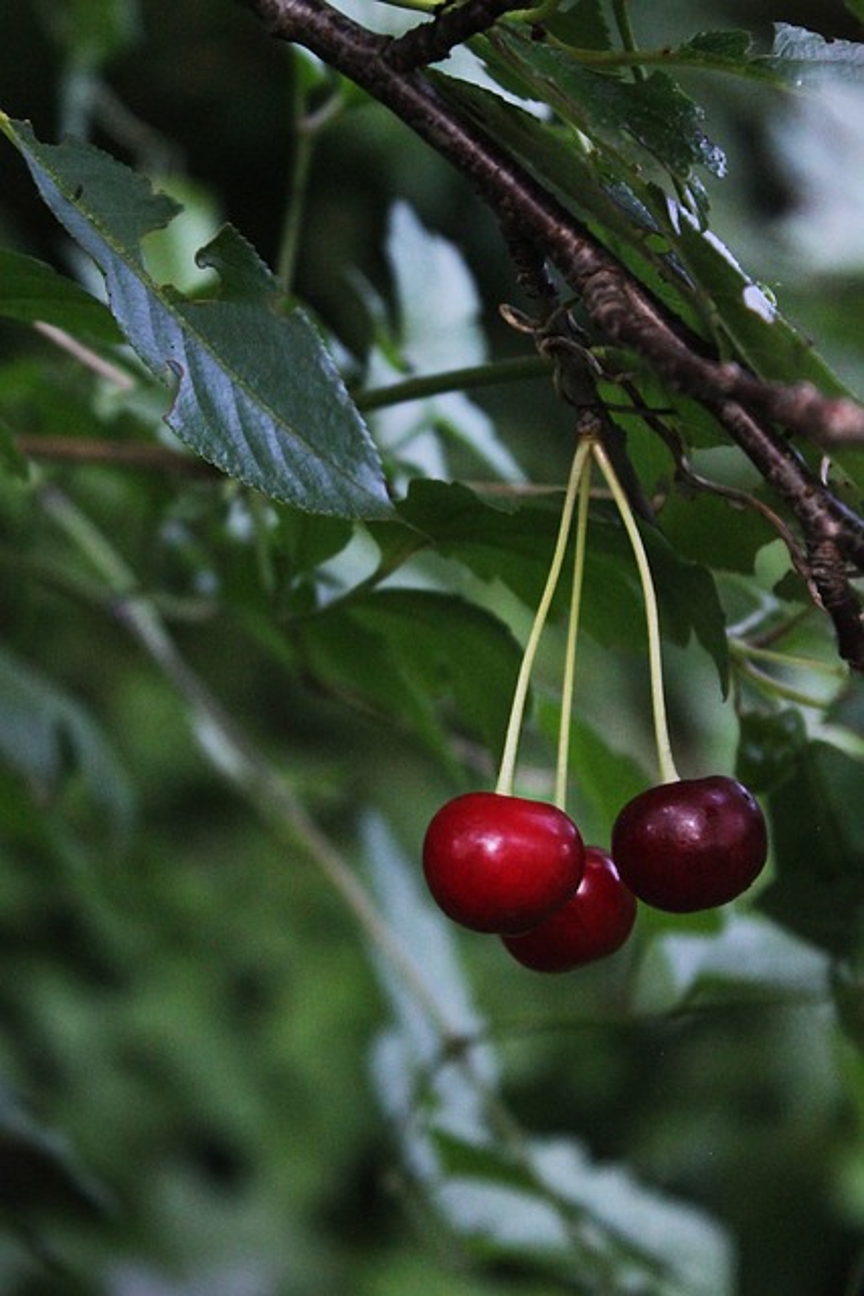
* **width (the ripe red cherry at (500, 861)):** 0.019 meters
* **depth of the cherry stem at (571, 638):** 0.303 meters
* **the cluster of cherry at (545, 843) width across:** 0.037 meters
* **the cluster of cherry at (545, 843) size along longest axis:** 0.062 meters
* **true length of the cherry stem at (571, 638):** 0.043 meters
